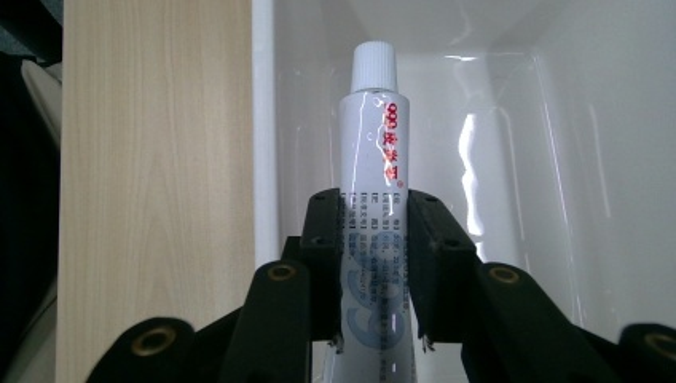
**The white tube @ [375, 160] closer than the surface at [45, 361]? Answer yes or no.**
yes

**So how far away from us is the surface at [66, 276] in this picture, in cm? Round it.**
23 centimetres

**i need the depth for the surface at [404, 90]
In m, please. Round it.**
0.25 metres

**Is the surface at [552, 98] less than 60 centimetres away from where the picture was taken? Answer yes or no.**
yes

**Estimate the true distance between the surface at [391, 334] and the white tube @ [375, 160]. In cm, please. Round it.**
4 centimetres

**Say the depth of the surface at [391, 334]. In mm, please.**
80 millimetres

